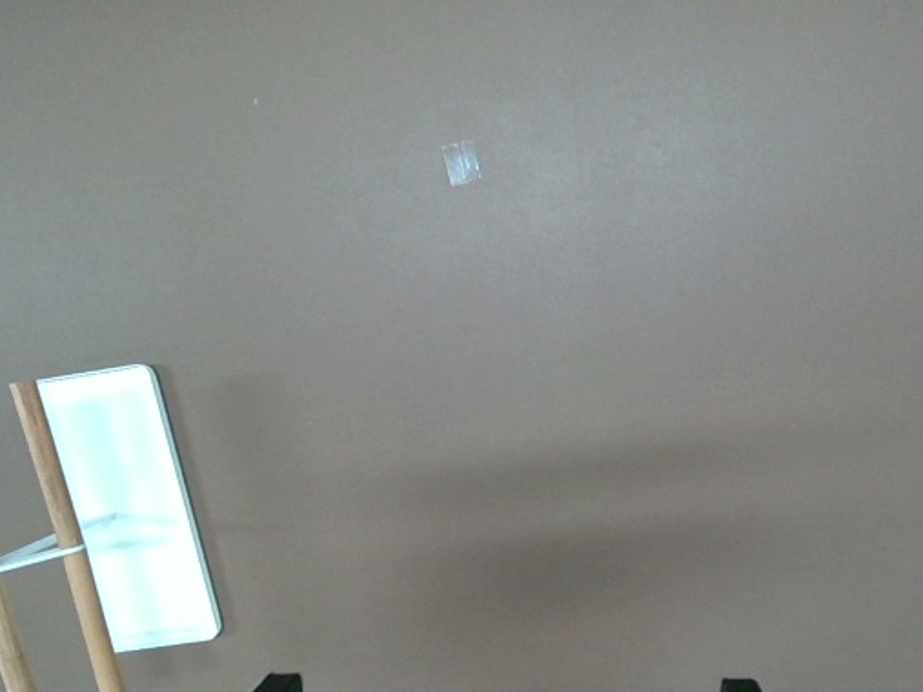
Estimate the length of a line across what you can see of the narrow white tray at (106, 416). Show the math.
Actual span ≈ 24.1 cm
Edge pixels: (95, 372), (170, 644)
Span in the image = √((170 − 95)² + (644 − 372)²) = 282 px
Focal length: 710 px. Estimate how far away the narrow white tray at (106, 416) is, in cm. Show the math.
Distance from the camera = focal length × actual span / span in the image = 710 × 24.1 / 282 = 60.7 cm
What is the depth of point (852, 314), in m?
0.544
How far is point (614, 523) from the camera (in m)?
0.581
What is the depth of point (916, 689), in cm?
59.7
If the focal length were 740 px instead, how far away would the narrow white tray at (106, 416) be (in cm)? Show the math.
Distance from the camera = focal length × actual span / span in the image = 740 × 24.1 / 282 = 63.2 cm
